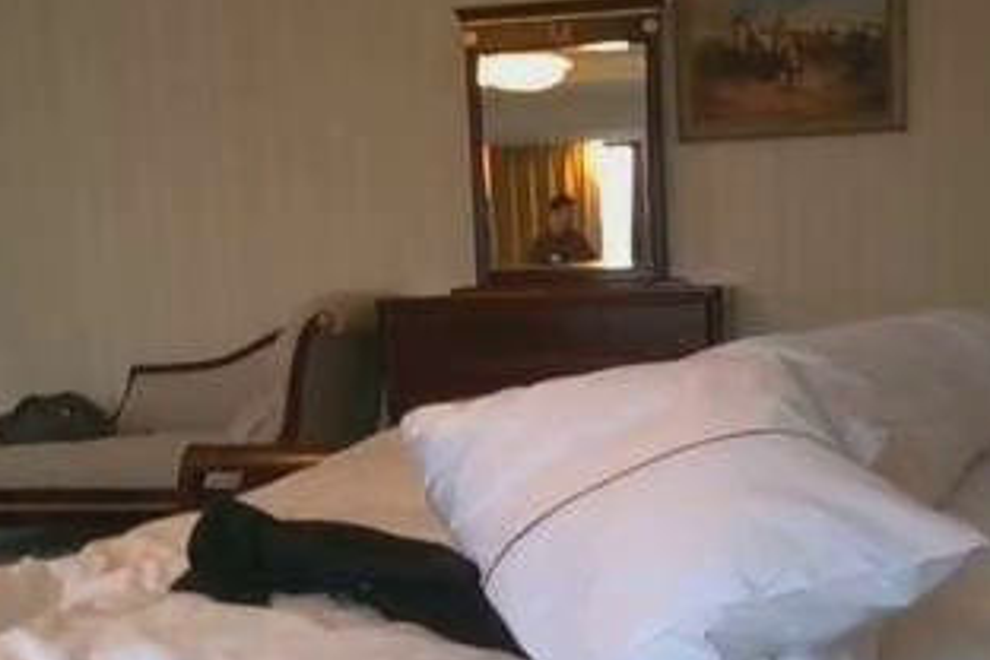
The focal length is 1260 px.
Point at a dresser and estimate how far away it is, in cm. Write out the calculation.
Pixel: (461, 344)
Edge pixels: (385, 360), (725, 318)
Span in pixels = √((725 − 385)² + (360 − 318)²) = 343 px
Actual span ≈ 110.6 cm
Distance from the camera = focal length × actual span / span in pixels = 1260 × 110.6 / 343 = 406.3 cm
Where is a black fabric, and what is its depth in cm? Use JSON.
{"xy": [46, 417], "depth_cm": 439.1}
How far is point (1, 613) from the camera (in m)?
1.192
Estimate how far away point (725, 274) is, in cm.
425.7
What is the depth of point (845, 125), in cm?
412.6
